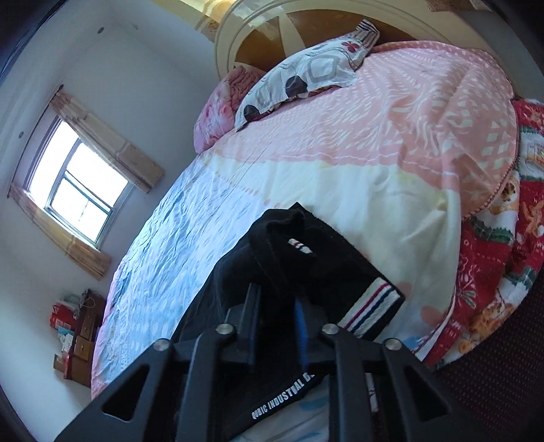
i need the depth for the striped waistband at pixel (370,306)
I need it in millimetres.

96

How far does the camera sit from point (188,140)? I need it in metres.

2.029

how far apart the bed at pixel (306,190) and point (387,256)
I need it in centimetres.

11.6

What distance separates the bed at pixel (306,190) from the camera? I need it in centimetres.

19.7

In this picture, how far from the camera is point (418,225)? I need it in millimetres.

93

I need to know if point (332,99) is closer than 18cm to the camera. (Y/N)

N.

